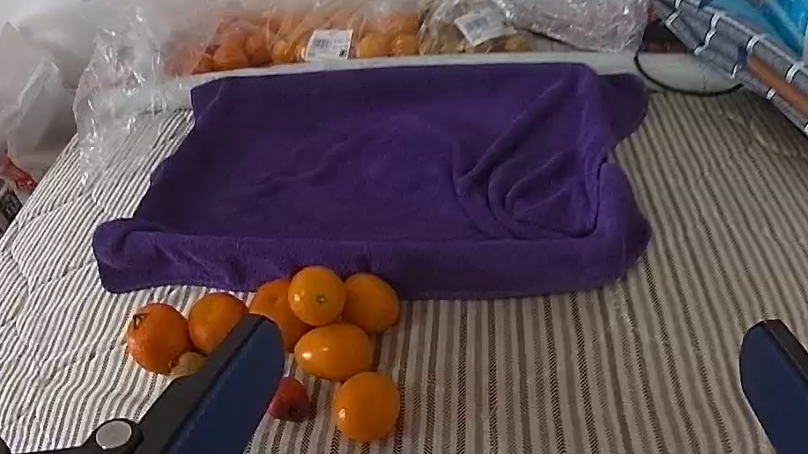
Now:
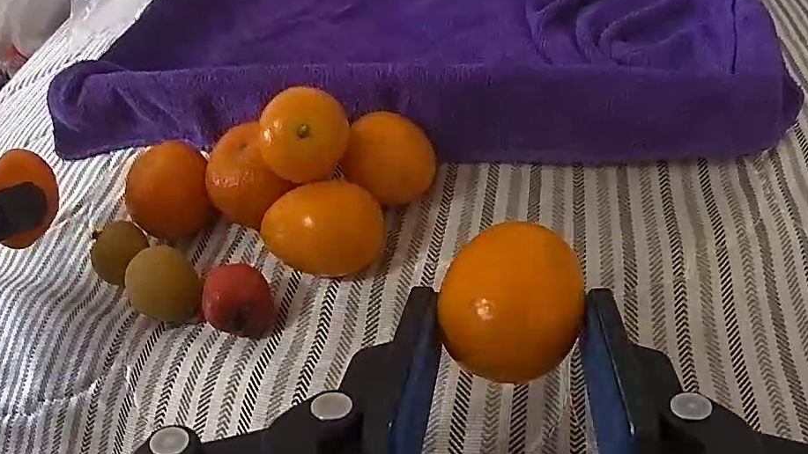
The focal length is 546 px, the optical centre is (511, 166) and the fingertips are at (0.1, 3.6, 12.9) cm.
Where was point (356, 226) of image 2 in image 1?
[356, 352]
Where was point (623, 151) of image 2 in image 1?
[518, 289]
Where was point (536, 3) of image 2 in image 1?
[460, 170]
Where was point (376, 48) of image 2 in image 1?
[346, 209]
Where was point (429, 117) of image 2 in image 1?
[391, 272]
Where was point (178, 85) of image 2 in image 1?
[211, 247]
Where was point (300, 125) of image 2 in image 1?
[319, 296]
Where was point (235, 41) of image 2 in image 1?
[236, 195]
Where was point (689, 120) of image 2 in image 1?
[558, 270]
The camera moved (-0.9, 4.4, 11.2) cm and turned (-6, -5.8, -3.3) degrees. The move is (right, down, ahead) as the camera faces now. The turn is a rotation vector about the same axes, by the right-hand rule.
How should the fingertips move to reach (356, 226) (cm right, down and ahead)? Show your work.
Same point in image 1: (356, 352)
Lens distortion: too large to triangulate
Depth ≈ 16.2 cm
Right of the camera ≈ -4.8 cm
Down from the camera ≈ 1.8 cm
From the fingertips = (right, down, depth) - fingertips = (-4.8, 1.8, 16.2) - (0.1, 3.6, 12.9) = (-4.9, -1.8, 3.3) cm
If I closed now, would that point be between the fingertips? no
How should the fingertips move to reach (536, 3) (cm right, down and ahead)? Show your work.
Same point in image 1: (460, 170)
Lens distortion: small
Without the rotation = (460, 170) rotated by (6, 5.8, 3.3) degrees = (517, 111)
Shift in y = 111 - 3 = 108 px
Pixels from centre = 111 - 166 = -55 px
Depth = (focal length * move down - pixels from centre * move ahead) / shift = (546 * 4.4 - (-55) * 11.2) / 108 = (2402.4 - (-616)) / 108 = 3018.4 / 108 = 27.9 cm
Right of the camera ≈ 1.3 cm
Down from the camera ≈ -8.6 cm
From the fingertips = (right, down, depth) - fingertips = (1.3, -8.6, 27.9) - (0.1, 3.6, 12.9) = (1.2, -12.2, 15.0) cm
If I closed now, would that point be between the fingertips? no
